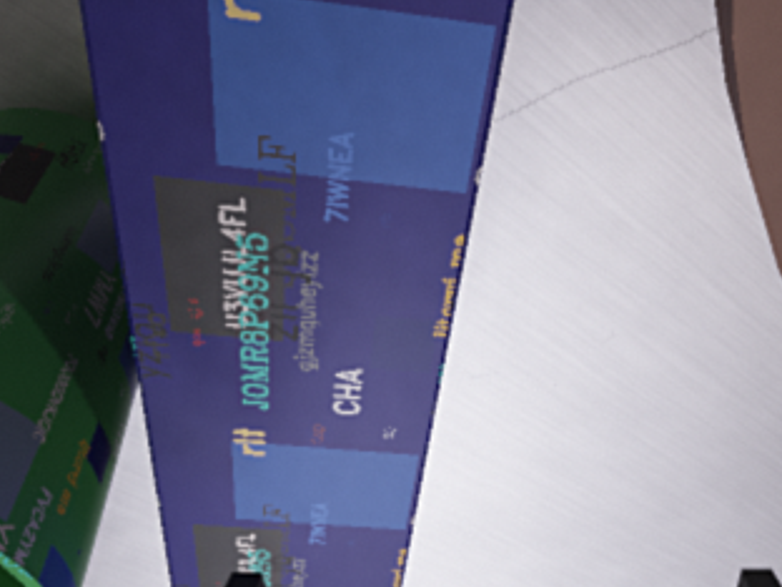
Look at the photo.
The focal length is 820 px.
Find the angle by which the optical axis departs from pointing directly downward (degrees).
41
